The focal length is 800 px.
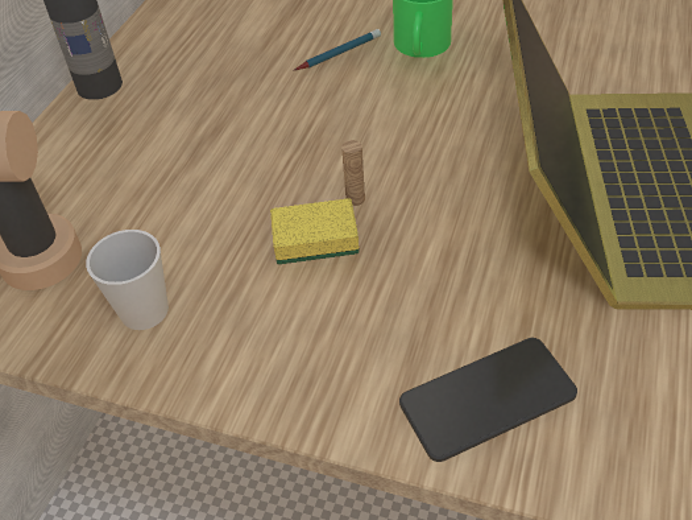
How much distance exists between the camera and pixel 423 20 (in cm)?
102.2

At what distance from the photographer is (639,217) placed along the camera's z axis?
2.738ft

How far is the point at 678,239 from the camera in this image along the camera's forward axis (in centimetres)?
81.1

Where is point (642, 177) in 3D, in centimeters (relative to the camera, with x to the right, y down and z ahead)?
(32.6, -9.0, 87.3)

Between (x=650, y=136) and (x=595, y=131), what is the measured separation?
0.205 feet

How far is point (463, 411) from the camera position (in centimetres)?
70.4

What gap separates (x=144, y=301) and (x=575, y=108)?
1.818 feet

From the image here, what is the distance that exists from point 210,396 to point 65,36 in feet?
1.676

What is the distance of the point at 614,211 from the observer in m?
0.841

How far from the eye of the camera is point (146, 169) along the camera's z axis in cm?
94.9

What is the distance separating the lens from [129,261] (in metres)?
0.791

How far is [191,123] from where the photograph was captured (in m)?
1.001

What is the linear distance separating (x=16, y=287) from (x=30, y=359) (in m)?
0.093

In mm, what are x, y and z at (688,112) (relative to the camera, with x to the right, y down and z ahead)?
(409, -175, 941)

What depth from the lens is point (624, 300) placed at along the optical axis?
30.18 inches

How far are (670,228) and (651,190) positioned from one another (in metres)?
0.056

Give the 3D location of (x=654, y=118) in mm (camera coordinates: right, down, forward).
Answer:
(366, -168, 937)
